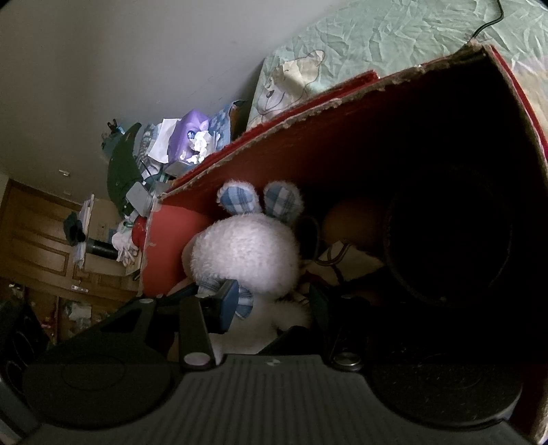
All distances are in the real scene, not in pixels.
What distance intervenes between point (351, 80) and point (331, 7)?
0.43m

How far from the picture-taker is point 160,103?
2.209 ft

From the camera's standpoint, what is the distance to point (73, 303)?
1875 millimetres

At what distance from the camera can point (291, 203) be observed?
7.09 inches

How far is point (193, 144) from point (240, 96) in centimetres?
21.5

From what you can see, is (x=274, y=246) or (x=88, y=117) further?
(x=88, y=117)

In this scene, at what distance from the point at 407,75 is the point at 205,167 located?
14.9 centimetres

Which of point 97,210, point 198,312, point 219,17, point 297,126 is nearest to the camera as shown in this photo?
point 198,312

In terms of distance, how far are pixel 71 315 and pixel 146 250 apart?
2645 mm

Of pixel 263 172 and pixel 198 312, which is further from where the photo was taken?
pixel 263 172

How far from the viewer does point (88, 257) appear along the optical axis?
2.977ft

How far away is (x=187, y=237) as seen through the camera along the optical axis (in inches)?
10.62

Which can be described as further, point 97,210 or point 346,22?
point 97,210

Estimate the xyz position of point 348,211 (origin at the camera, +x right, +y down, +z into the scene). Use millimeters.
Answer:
(49, -8, 168)

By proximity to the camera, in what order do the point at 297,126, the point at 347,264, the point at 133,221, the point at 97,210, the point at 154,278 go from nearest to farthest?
the point at 297,126 < the point at 347,264 < the point at 154,278 < the point at 133,221 < the point at 97,210

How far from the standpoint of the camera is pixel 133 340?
0.194 feet

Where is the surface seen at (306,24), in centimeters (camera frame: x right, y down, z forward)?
(6.3, -39.9, 39.8)

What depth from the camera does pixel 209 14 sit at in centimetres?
38.6

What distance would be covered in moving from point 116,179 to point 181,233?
53.3 cm

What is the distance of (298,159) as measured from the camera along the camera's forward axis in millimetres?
152

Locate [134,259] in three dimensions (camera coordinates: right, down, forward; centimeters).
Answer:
(-45.1, 11.3, 73.3)

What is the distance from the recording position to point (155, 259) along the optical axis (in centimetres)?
24.0

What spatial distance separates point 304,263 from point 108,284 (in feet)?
8.40
